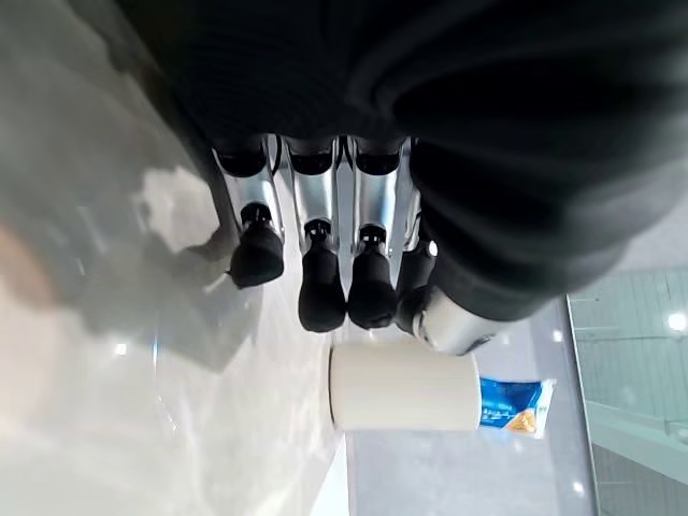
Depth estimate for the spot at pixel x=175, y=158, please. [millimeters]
Looks like 94 mm.
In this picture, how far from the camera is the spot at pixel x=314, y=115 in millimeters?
Roughly 70 mm.
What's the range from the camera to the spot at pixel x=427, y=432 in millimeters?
Its depth is about 450 mm.
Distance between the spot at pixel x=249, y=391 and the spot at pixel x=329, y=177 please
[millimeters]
They're about 95 mm apart.
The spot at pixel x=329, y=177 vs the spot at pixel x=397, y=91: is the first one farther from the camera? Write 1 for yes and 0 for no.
1
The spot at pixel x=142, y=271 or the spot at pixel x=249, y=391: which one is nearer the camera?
That would be the spot at pixel x=142, y=271.
